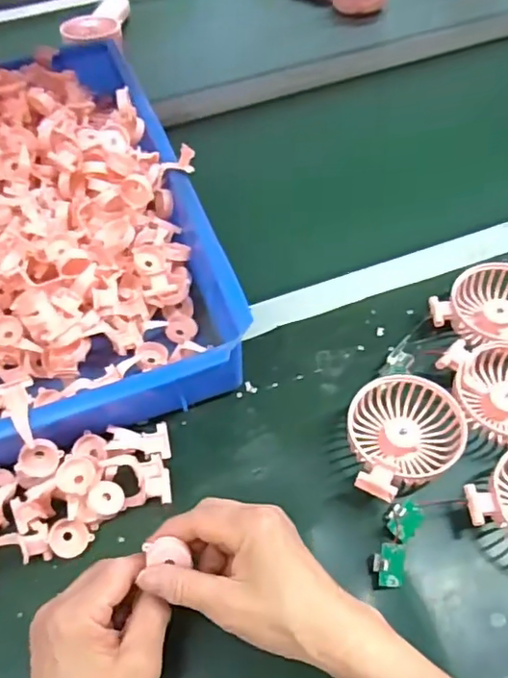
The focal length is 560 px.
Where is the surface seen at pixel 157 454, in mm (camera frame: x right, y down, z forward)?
(-80, 96, 449)

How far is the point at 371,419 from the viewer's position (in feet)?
1.54

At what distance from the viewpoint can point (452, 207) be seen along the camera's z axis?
75.4 centimetres

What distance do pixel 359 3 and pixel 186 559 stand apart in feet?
3.02

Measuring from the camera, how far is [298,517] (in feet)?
1.39

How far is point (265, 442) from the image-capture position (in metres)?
0.46

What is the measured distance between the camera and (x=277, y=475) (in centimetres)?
44.2

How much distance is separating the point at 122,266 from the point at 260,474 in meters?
0.24

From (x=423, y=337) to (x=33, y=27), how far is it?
888mm

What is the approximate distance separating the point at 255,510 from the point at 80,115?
492 millimetres

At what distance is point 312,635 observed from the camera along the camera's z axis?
0.988 feet

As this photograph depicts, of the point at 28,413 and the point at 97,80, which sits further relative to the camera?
the point at 97,80

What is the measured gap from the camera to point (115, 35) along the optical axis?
859mm

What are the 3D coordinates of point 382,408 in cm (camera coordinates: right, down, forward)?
(10.8, 6.1, 47.6)

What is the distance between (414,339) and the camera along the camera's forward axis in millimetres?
526

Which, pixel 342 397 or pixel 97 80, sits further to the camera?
pixel 97 80

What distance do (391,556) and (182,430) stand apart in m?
0.19

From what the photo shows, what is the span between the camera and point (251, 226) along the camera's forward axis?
83.1 centimetres

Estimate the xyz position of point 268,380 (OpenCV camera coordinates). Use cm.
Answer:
(1.3, 3.9, 50.1)

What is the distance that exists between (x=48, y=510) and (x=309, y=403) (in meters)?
0.23

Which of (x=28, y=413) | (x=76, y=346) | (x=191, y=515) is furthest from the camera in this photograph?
(x=76, y=346)

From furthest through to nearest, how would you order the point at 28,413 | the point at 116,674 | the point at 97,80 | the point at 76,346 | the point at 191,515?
1. the point at 97,80
2. the point at 76,346
3. the point at 28,413
4. the point at 191,515
5. the point at 116,674

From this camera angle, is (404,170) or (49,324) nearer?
(49,324)
